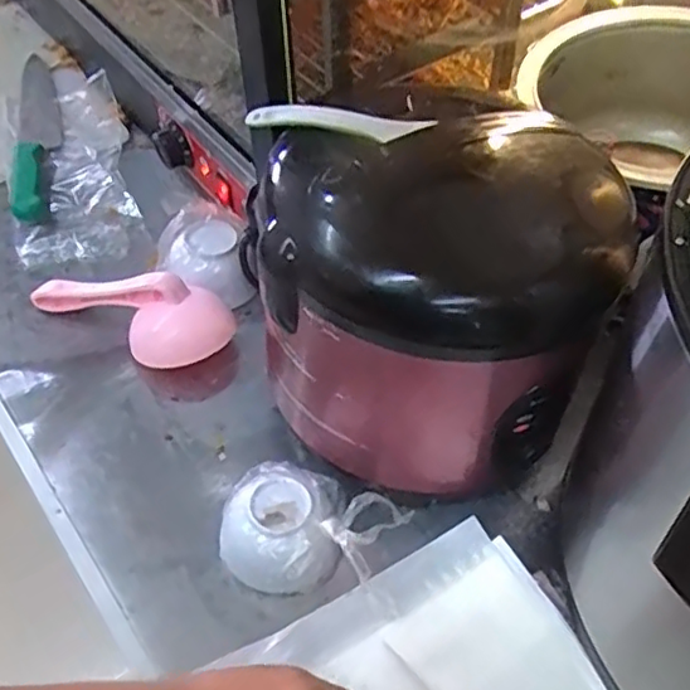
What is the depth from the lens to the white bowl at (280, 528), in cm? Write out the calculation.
Opposite edges: (280, 462), (280, 595)
Physical size parallel to the image plane ~ 9.6 cm
Size in pixels = 595 - 462 = 133 px
Focal length ~ 740 px
Depth = focal length * physical size / size in pixels = 740 * 9.6 / 133 = 53.4 cm
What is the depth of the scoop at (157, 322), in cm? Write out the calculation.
Opposite edges: (54, 279), (210, 357)
Physical size parallel to the image plane ~ 15.9 cm
Size in pixels = sqrt((210 - 54)**2 + (357 - 279)**2) = 174 px
Depth = focal length * physical size / size in pixels = 740 * 15.9 / 174 = 67.6 cm
